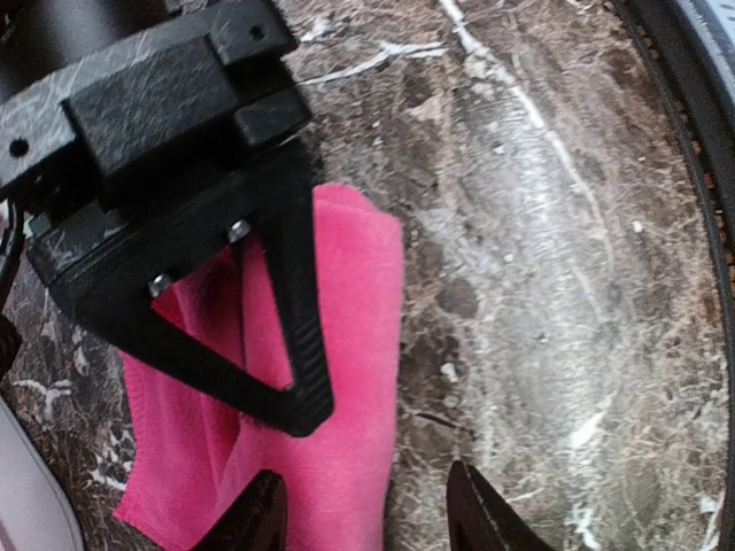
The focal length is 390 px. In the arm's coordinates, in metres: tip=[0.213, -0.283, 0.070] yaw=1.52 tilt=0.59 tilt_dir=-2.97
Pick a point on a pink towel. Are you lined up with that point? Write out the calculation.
Pink towel: pixel (200, 450)
Going straight down, the gripper lands at: (377, 460)
Gap right in the image ≈ -0.080 m
Gap up in the image ≈ -0.010 m, ignoring height (the point only appears above the landing spot because of the viewpoint)
Image right, in the arm's axes = (cos(yaw), sin(yaw)) = (cos(1.52), sin(1.52)) = (0.051, 0.999)
Image up, in the arm's axes = (-sin(yaw), cos(yaw)) = (-0.999, 0.051)
Move = gap right * image right + gap up * image up = -0.080 * (0.051, 0.999) + (-0.010) * (-0.999, 0.051) = (0.006, -0.080) m
New position = tip + move = (0.213, -0.283) + (0.006, -0.080) = (0.219, -0.363) m
Length of the move = sqrt(0.006^2 + (-0.080)^2) = 0.080 m
Lined up (within 0.02 m)? 0.080 >= 0.02, so no
